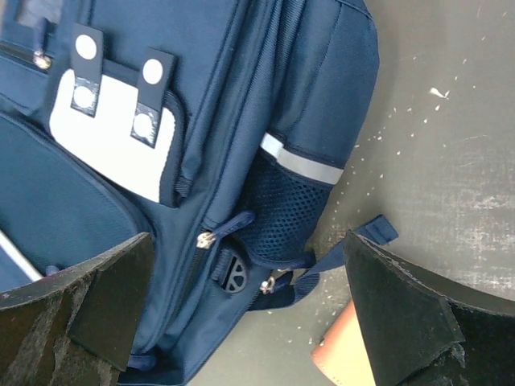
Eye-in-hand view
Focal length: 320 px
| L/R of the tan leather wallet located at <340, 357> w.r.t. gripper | right |
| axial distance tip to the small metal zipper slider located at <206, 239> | 3.5 cm |
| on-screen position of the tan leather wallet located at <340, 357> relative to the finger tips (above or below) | below |
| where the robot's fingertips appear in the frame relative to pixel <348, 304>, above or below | above |
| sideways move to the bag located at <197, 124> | left 3.1 cm |
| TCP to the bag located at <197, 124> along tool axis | 7.2 cm |
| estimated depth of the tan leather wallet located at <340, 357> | 23.5 cm |
